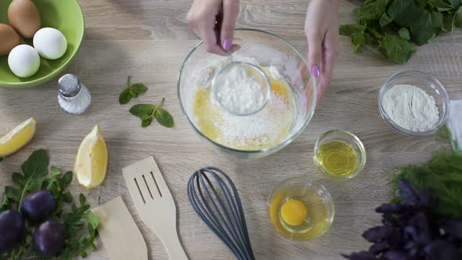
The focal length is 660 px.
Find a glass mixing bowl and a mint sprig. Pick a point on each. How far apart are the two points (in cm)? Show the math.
Glass mixing bowl: pixel (265, 57), depth ≈ 99.6 cm
Mint sprig: pixel (153, 114), depth ≈ 98.0 cm
Gap in the image plane ≈ 18.9 cm
Depth gap = 99.6 - 98.0 = 1.6 cm
Total distance = √(gap in the image plane² + depth gap²) = √(18.9² + 1.6²) = 19.0 cm
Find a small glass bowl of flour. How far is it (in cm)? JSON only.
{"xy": [413, 103], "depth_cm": 99.8}
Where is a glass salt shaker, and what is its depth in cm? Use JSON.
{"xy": [73, 95], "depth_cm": 94.1}
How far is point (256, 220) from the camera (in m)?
0.94
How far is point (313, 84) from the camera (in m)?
0.94
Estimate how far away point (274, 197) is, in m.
0.94
